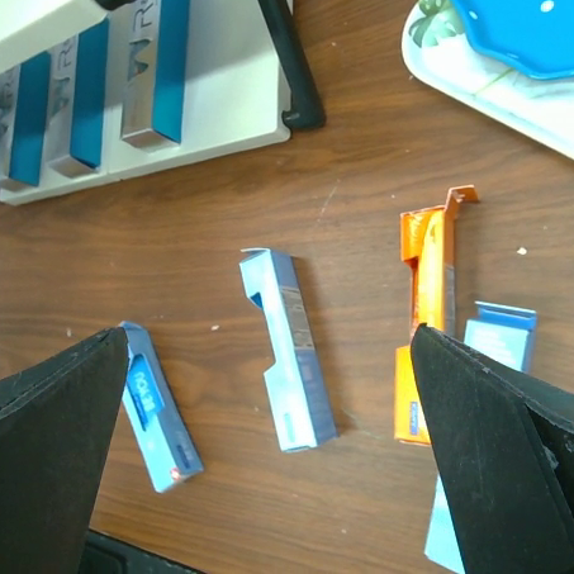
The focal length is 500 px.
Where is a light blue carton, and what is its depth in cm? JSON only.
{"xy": [294, 383], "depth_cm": 38.5}
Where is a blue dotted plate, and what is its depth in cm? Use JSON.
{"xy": [554, 22], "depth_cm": 32.7}
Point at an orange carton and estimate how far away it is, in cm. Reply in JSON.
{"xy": [427, 228], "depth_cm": 33.9}
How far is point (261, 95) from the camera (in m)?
0.446
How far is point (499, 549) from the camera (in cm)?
9.2
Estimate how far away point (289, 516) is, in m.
0.417
